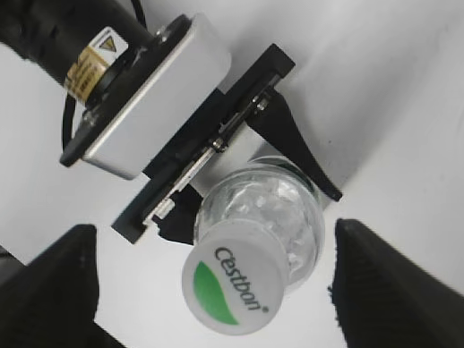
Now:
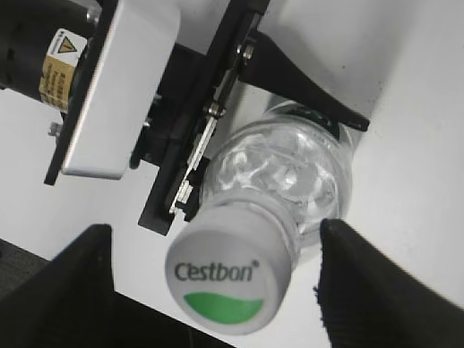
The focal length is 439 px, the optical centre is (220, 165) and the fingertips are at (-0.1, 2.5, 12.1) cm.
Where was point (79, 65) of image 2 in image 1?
[115, 66]
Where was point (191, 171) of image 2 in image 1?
[175, 191]
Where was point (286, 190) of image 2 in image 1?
[278, 228]
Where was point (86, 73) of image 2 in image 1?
[136, 80]
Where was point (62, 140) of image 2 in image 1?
[94, 130]
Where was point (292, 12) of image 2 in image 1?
[302, 82]
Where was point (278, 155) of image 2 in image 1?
[274, 198]
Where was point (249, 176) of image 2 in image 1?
[248, 210]
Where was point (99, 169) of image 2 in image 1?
[118, 166]
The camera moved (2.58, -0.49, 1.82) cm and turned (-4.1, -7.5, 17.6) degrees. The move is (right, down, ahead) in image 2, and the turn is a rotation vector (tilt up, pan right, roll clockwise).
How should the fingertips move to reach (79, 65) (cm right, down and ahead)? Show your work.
In image 1: (115, 66)
Lens distortion: small
With the camera's turn undone = (115, 66) rotated by (4.1, 7.5, -17.6) degrees = (143, 64)
Shift in x = 143 - 79 = 64 px
Pixels from centre = 143 - 220 = -77 px
Depth = (focal length * move right - pixels from centre * move ahead) / shift = (439 * 2.58 - (-77) * 1.82) / 64 = (1132.62 - (-140.14)) / 64 = 1272.76 / 64 = 19.9 cm
Right of the camera = (x - centre x) * depth / focal length = (79 - 220) * 19.9 / 439 = -6.4 cm
Down from the camera = (y - centre y) * depth / focal length = (65 - 165) * 19.9 / 439 = -4.5 cm
From the fingertips = (right, down, depth) - fingertips = (-6.4, -4.5, 19.9) - (-0.1, 2.5, 12.1) = (-6.3, -7.0, 7.8) cm
Between the fingers? no
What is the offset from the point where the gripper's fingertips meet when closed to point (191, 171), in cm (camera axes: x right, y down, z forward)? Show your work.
In image 1: (175, 191)
Lens distortion: small
With the camera's turn undone = (175, 191) rotated by (4.1, 7.5, -17.6) degrees = (237, 164)
Shift in x = 237 - 191 = 46 px
Pixels from centre = 237 - 220 = 17 px
Depth = (focal length * move right - pixels from centre * move ahead) / shift = (439 * 2.58 - 17 * 1.82) / 46 = (1132.62 - 30.94) / 46 = 1101.68 / 46 = 23.9 cm
Right of the camera = (x - centre x) * depth / focal length = (191 - 220) * 23.9 / 439 = -1.6 cm
Down from the camera = (y - centre y) * depth / focal length = (171 - 165) * 23.9 / 439 = 0.3 cm
From the fingertips = (right, down, depth) - fingertips = (-1.6, 0.3, 23.9) - (-0.1, 2.5, 12.1) = (-1.5, -2.2, 11.8) cm
Between the fingers? no
